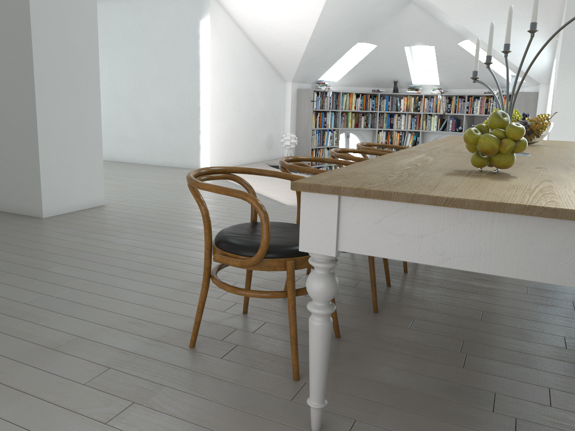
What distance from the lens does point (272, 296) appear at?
6.11 feet

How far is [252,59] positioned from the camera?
850cm

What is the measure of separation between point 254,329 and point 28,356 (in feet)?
3.03

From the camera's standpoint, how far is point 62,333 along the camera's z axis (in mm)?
2175

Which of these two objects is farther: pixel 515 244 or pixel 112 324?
pixel 112 324

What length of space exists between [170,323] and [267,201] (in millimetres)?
3105

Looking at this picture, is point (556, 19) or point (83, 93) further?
point (556, 19)

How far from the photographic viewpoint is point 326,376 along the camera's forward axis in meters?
1.53

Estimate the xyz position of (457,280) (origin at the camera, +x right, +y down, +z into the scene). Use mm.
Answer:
(1034, 484, 3018)

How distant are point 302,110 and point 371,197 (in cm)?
884

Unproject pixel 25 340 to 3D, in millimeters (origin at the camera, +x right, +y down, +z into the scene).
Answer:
(-1109, 592, 2107)

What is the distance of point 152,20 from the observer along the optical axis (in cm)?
769

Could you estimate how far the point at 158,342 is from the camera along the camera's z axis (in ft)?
6.97

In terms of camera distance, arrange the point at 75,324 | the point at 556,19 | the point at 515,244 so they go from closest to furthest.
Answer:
the point at 515,244 < the point at 75,324 < the point at 556,19

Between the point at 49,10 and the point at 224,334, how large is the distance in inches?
131

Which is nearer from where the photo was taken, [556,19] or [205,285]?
[205,285]

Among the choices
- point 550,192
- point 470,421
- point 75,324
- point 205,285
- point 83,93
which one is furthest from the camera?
point 83,93

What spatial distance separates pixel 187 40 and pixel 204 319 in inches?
237

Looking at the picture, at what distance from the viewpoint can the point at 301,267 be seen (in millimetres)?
1881

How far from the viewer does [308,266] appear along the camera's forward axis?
1900 mm

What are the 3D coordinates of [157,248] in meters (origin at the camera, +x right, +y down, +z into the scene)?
(-0.91, 0.34, 3.49)

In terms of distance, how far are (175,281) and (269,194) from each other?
2.98 metres

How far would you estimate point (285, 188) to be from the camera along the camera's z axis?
622 centimetres
